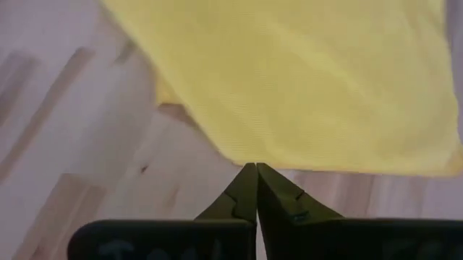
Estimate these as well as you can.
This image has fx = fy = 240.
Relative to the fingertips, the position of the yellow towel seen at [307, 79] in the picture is higher.
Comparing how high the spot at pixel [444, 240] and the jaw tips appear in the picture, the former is lower.
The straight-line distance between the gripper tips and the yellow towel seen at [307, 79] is 6.1 inches.
